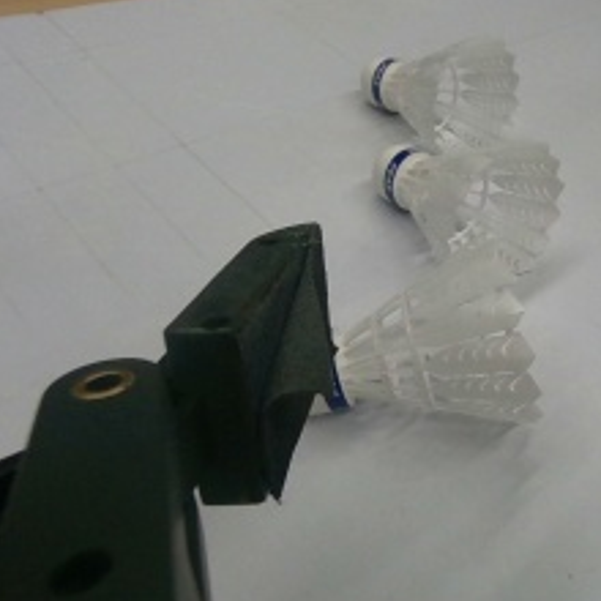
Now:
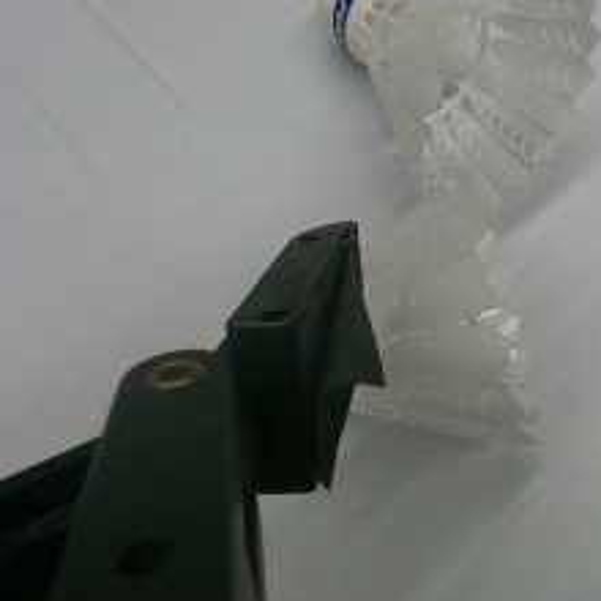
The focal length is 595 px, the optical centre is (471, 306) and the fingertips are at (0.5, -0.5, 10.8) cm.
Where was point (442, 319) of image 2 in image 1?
[464, 334]
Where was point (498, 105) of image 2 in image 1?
[494, 236]
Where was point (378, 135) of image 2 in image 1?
[410, 250]
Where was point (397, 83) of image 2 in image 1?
[428, 221]
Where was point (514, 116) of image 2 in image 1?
[506, 242]
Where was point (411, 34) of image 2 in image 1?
[434, 189]
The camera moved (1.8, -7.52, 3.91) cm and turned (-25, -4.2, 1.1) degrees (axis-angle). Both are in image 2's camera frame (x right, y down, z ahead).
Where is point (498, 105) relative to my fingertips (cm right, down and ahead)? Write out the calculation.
In image 1: (494, 236)
Lens distortion: small
With the camera's turn undone = (494, 236) rotated by (25, 4.2, -1.1) degrees = (542, -64)
Shift in y = -64 - 105 = -169 px
Pixels from centre = -64 - 306 = -370 px
Depth = (focal length × move down - pixels from centre × move ahead) / shift = (595 × (-7.52) - (-370) × 3.91) / (-169) = (-4474.4 - (-1446.7)) / (-169) = -3027.7 / (-169) = 17.9 cm
Right of the camera = (x - centre x) × depth / focal length = (498 - 471) × 17.9 / 595 = 0.8 cm
Down from the camera = (y - centre y) × depth / focal length = (105 - 306) × 17.9 / 595 = -6.0 cm
From the fingertips = (right, down, depth) - fingertips = (0.8, -6.0, 17.9) - (0.5, -0.5, 10.8) = (0.3, -5.5, 7.1) cm
Between the fingers? no
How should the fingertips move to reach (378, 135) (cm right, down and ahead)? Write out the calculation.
In image 1: (410, 250)
Lens distortion: small
With the camera's turn undone = (410, 250) rotated by (25, 4.2, -1.1) degrees = (445, -41)
Shift in y = -41 - 135 = -176 px
Pixels from centre = -41 - 306 = -347 px
Depth = (focal length × move down - pixels from centre × move ahead) / shift = (595 × (-7.52) - (-347) × 3.91) / (-176) = (-4474.4 - (-1356.77)) / (-176) = -3117.63 / (-176) = 17.7 cm
Right of the camera = (x - centre x) × depth / focal length = (378 - 471) × 17.7 / 595 = -2.8 cm
Down from the camera = (y - centre y) × depth / focal length = (135 - 306) × 17.7 / 595 = -5.1 cm
From the fingertips = (right, down, depth) - fingertips = (-2.8, -5.1, 17.7) - (0.5, -0.5, 10.8) = (-3.3, -4.6, 6.9) cm
Between the fingers? no
